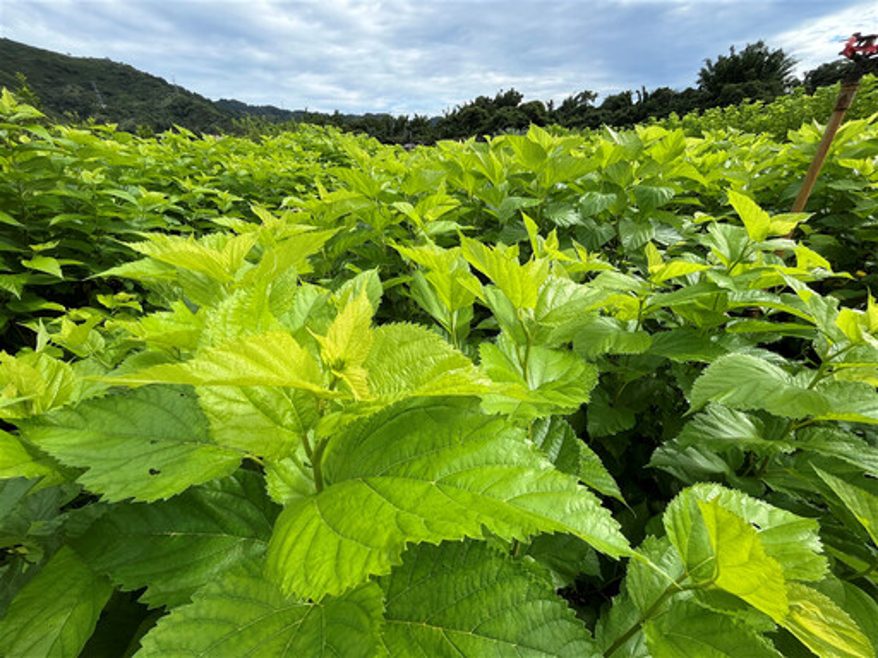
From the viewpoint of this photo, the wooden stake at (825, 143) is 6.7 feet away.
